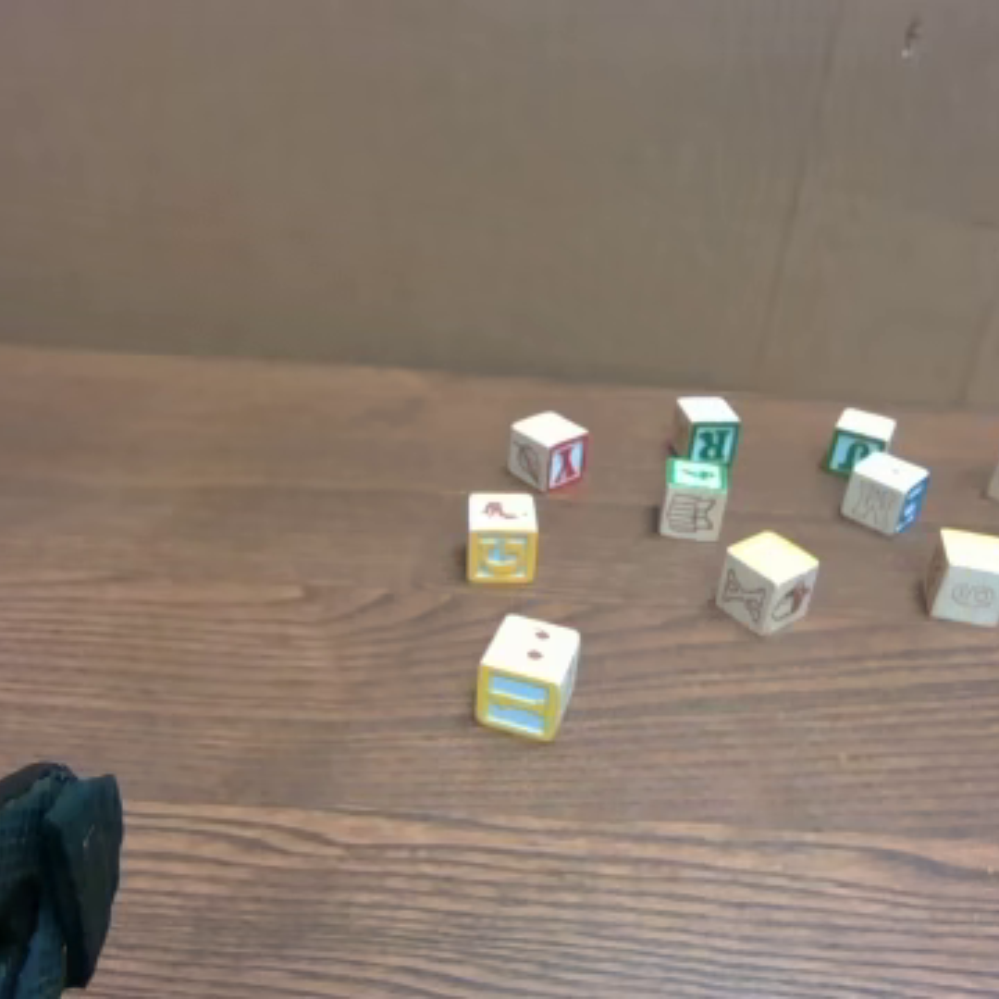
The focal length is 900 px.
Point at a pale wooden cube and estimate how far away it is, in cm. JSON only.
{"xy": [770, 567], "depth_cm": 38.5}
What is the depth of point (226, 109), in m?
0.57
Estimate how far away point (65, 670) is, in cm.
34.4
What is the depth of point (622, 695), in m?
0.36
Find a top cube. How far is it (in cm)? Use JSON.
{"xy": [548, 442], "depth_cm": 47.4}
